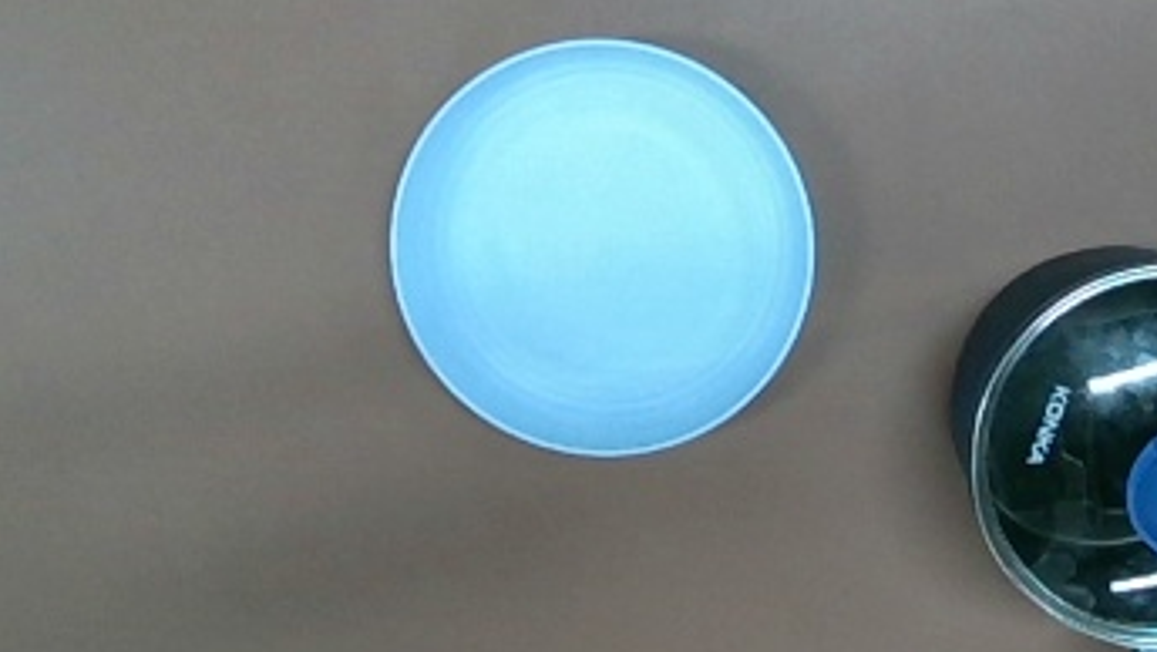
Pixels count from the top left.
300 mm: is the light blue plate wider than that?
[A] Yes
[B] No
Answer: [B]
Please tell me the depth of the light blue plate as seen from the camera.
[A] 295 mm
[B] 1318 mm
[C] 624 mm
[D] 2786 mm
Answer: [C]
